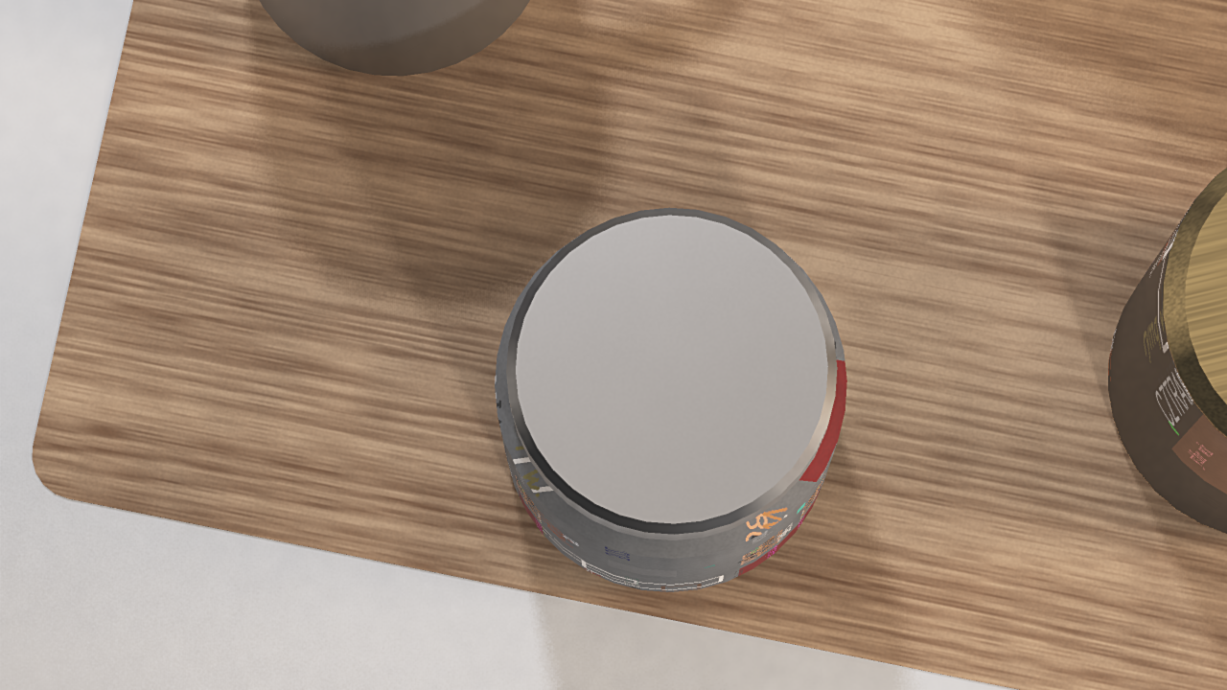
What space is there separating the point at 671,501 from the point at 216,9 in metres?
0.19

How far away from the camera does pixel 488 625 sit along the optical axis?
3.165ft

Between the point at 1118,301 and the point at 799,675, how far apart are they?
0.373 ft

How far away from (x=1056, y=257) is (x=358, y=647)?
18.4cm

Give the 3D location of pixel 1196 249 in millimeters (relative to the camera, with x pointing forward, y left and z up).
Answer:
(865, -120, 20)

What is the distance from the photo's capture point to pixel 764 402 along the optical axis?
877 mm

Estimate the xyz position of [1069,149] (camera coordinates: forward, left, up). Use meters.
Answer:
(0.981, -0.106, 0.045)

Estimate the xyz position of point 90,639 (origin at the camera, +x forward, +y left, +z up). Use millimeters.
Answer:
(964, 119, -67)

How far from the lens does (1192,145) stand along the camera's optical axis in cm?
98.1

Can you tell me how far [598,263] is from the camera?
88.2cm

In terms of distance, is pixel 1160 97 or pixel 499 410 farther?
pixel 1160 97

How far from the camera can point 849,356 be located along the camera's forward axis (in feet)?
3.19

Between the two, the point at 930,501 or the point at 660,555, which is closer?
the point at 660,555

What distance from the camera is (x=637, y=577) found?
935mm

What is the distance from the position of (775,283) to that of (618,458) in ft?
0.16

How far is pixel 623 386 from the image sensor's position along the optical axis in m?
0.88

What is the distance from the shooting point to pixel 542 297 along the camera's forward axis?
2.889 ft

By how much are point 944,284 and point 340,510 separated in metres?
0.15

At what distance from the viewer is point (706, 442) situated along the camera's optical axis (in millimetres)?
875

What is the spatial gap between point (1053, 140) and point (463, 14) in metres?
0.14
